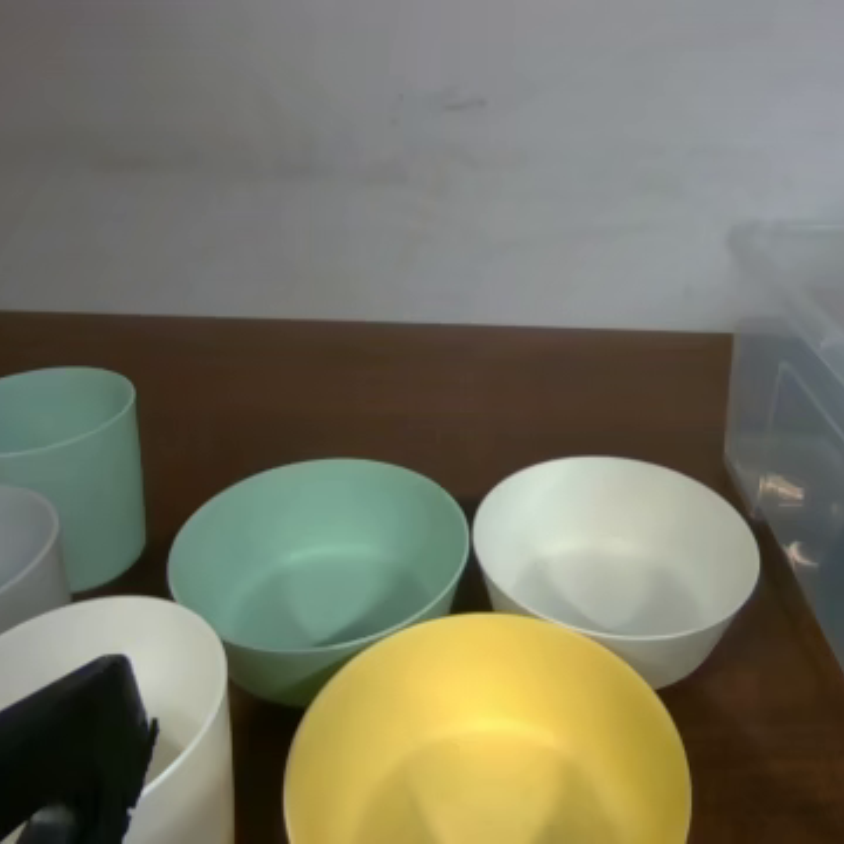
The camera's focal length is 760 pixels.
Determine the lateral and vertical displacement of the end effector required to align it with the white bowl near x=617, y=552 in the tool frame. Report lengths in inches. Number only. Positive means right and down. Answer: 2, 6
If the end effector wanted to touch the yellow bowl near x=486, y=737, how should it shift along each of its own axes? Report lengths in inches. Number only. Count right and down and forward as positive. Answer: 0, 6, 5
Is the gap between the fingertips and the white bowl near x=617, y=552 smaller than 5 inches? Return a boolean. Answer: False
